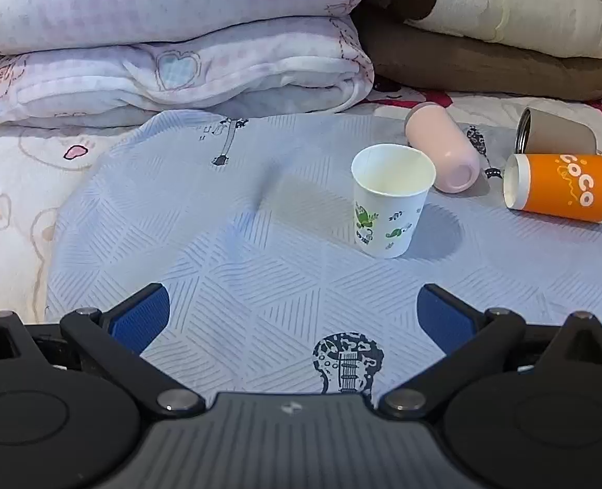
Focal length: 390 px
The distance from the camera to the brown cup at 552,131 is 0.375 meters.
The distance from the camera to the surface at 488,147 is 0.462 meters.
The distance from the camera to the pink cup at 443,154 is 0.367 meters.
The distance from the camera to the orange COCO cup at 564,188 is 0.322 meters.
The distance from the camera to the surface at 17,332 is 0.077 meters.
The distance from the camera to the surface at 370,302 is 0.301 meters.
